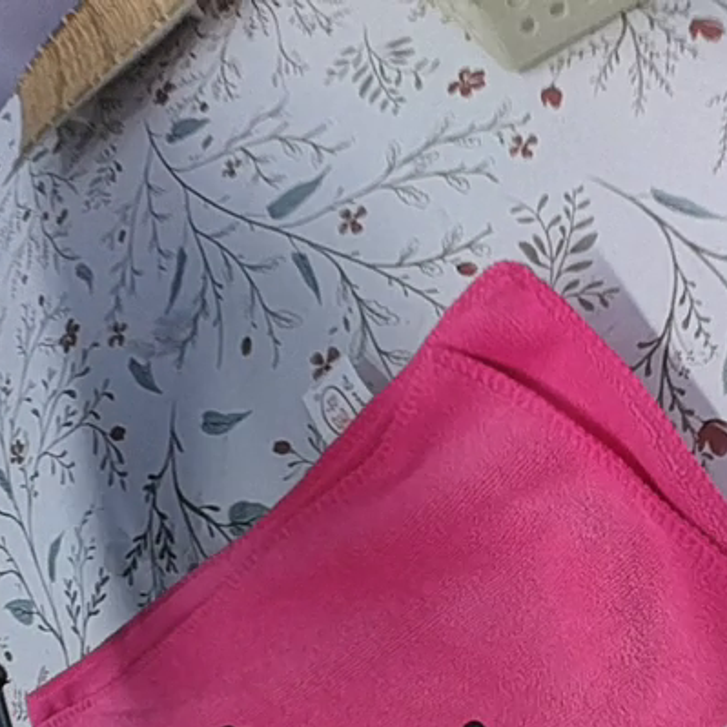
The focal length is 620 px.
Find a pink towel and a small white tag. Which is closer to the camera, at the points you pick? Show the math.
Pink towel: pixel (509, 554), depth ≈ 17.7 cm
Small white tag: pixel (339, 396), depth ≈ 23.2 cm
Compare the depths: 17.7 < 23.2
Closer to the camera: pink towel
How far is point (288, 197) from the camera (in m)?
0.266
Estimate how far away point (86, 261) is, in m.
0.338
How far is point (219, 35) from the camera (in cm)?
32.7
